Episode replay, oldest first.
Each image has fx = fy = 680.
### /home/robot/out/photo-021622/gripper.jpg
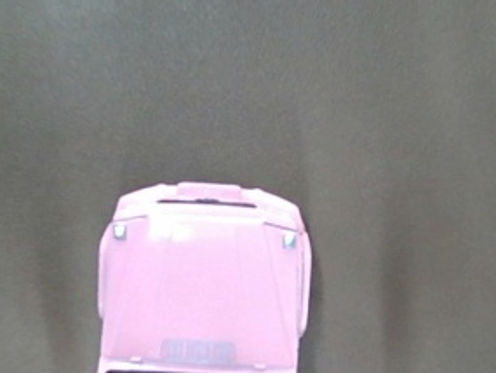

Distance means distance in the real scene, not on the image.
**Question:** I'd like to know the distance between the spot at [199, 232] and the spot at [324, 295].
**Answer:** Approximately 4 centimetres

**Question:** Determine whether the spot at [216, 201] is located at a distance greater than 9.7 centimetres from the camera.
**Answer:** Yes

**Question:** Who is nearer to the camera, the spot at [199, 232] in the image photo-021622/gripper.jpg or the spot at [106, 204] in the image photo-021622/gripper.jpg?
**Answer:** The spot at [199, 232] in the image photo-021622/gripper.jpg

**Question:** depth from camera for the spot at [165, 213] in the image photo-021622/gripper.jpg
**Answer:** Approximately 14 centimetres

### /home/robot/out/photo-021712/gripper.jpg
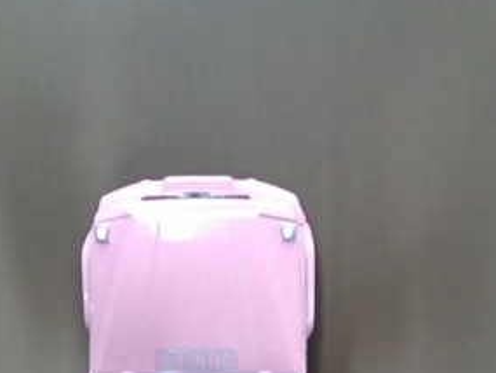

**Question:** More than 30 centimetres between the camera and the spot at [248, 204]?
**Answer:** No

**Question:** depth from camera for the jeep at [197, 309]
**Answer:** Approximately 12 centimetres

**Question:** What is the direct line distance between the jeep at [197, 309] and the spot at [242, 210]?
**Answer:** Approximately 2 centimetres

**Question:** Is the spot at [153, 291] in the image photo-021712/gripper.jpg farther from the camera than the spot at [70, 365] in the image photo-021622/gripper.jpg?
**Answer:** No

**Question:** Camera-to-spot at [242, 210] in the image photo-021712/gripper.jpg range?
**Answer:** Approximately 13 centimetres

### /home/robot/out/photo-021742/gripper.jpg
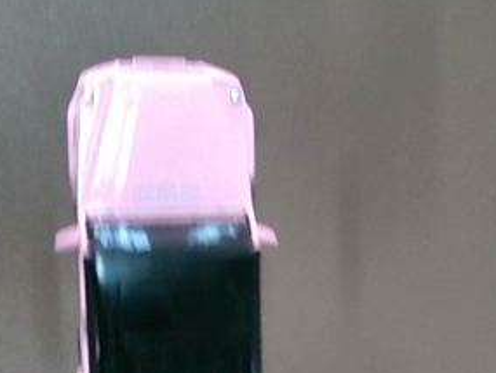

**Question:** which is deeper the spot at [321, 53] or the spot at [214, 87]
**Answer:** The spot at [321, 53]

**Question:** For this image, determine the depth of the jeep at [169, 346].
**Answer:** Approximately 13 centimetres

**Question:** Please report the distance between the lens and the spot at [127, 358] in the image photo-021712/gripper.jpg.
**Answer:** Approximately 12 centimetres

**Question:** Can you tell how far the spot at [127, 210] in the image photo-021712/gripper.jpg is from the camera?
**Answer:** Approximately 13 centimetres

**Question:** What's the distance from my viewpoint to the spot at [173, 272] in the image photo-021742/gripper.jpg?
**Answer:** Approximately 13 centimetres

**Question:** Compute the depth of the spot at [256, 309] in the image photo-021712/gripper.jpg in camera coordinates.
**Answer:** Approximately 12 centimetres

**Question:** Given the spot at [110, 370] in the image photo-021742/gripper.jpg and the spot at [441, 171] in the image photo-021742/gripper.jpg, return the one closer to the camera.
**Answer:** The spot at [110, 370] in the image photo-021742/gripper.jpg

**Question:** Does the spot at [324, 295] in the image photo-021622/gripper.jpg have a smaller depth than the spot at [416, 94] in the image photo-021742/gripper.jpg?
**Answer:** Yes

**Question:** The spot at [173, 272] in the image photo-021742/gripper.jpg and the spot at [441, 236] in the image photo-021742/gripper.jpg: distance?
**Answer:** Approximately 11 centimetres

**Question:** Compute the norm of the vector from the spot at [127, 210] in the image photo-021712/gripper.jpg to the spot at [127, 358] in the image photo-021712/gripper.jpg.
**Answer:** Approximately 3 centimetres

